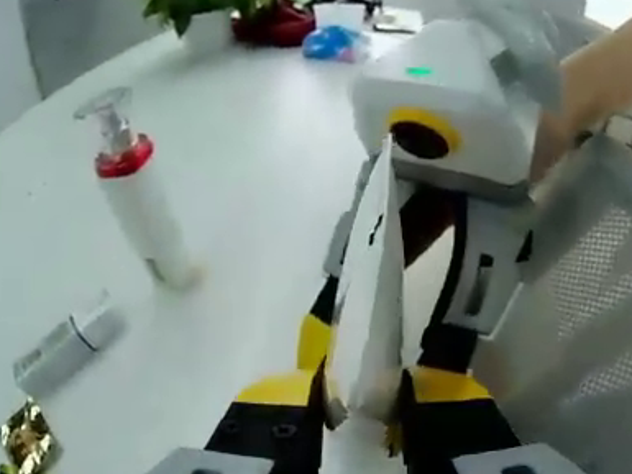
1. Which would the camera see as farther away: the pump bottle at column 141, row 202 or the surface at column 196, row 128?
Of the pump bottle at column 141, row 202 and the surface at column 196, row 128, the one with the larger depth is the surface at column 196, row 128.
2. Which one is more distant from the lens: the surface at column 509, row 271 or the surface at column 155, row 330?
Looking at the surface at column 509, row 271 and the surface at column 155, row 330, the one further back is the surface at column 155, row 330.
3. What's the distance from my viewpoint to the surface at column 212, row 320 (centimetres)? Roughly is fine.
In this image, the depth of the surface at column 212, row 320 is roughly 26 cm.
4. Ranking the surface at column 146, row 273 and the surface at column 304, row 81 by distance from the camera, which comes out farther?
Looking at the surface at column 146, row 273 and the surface at column 304, row 81, the one further back is the surface at column 304, row 81.
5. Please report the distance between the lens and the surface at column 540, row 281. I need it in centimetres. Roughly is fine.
In this image, the depth of the surface at column 540, row 281 is roughly 21 cm.
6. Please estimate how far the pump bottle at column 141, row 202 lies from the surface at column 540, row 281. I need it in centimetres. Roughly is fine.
Straight-line distance, the pump bottle at column 141, row 202 to the surface at column 540, row 281: 29 cm.
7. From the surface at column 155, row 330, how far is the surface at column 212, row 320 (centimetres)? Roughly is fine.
The real-world distance between the surface at column 155, row 330 and the surface at column 212, row 320 is approximately 5 cm.
